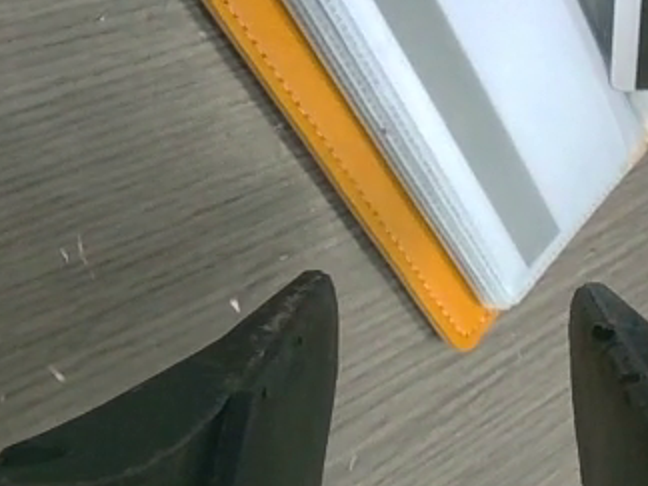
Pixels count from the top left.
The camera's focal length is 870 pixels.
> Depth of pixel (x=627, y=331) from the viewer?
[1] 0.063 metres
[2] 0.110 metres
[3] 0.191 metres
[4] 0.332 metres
2
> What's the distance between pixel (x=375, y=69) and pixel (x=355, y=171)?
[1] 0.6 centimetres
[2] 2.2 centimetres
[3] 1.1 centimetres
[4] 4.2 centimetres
2
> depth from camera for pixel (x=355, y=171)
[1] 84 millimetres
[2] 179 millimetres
2
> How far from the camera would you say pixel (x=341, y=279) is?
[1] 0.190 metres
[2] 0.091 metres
1
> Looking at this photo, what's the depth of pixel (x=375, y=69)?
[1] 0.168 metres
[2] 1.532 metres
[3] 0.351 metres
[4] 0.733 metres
1
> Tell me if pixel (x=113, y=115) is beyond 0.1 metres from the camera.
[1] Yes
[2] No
1
